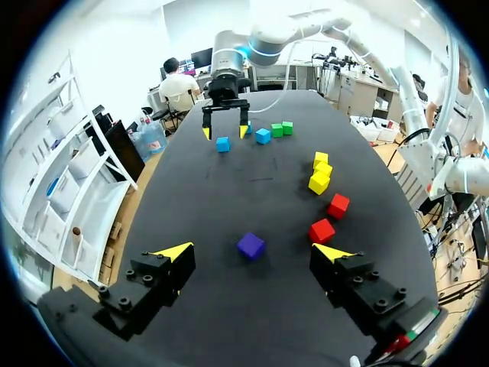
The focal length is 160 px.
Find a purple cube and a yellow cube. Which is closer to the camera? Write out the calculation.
Purple cube: pixel (250, 245), depth ≈ 22.8 cm
Yellow cube: pixel (319, 181), depth ≈ 29.2 cm
Comparison: 22.8 < 29.2
Closer: purple cube
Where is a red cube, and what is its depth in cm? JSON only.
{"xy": [322, 231], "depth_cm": 22.7}
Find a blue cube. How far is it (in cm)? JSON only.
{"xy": [263, 135], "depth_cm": 41.8}
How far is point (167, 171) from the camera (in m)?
0.41
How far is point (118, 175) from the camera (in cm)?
142.1
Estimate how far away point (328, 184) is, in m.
0.32
